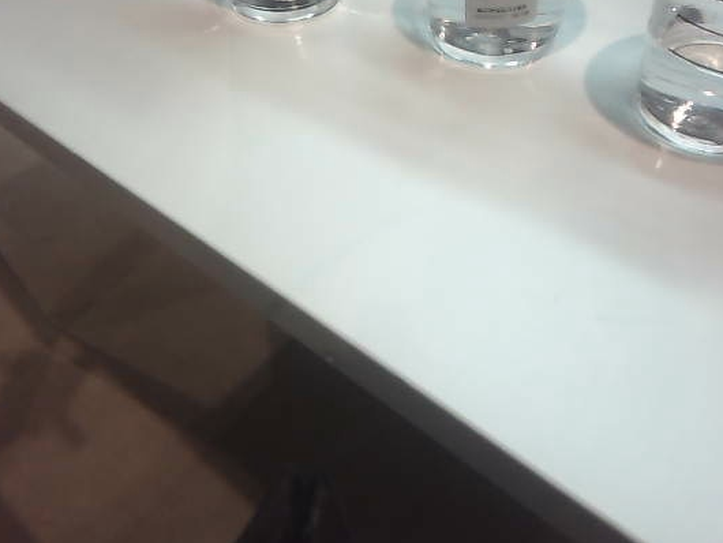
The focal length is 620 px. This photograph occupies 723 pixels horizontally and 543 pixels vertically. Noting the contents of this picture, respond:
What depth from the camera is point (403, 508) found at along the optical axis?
0.916 m

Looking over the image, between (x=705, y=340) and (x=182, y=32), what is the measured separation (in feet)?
0.945

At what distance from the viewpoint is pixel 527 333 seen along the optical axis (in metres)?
0.202

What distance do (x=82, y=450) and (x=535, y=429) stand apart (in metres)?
0.998

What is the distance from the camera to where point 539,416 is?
0.184 metres

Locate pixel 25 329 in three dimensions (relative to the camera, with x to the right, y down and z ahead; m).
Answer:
(-0.631, 0.108, 1.178)

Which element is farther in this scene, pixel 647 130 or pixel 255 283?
pixel 647 130

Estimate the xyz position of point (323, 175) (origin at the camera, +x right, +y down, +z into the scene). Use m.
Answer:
(-0.016, -0.040, 0.255)

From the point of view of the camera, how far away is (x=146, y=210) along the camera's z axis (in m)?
0.252

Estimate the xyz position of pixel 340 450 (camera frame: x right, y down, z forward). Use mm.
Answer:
(-33, 280, 981)

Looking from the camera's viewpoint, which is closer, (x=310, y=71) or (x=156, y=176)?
(x=156, y=176)

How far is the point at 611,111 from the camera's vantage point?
0.899 ft

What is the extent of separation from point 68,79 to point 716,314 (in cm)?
30.1

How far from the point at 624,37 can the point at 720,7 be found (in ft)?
0.353

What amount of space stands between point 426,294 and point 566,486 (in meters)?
0.074

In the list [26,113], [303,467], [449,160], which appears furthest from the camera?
[303,467]

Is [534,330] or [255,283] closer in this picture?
[534,330]

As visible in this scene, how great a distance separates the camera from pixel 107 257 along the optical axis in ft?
4.203

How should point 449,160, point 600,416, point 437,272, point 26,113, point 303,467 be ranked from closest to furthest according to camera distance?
point 600,416 → point 437,272 → point 449,160 → point 26,113 → point 303,467

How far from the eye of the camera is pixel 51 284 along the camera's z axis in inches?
48.96

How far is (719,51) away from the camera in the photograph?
8.61 inches

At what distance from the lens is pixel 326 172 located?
25.6 centimetres

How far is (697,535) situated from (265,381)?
94.9 centimetres
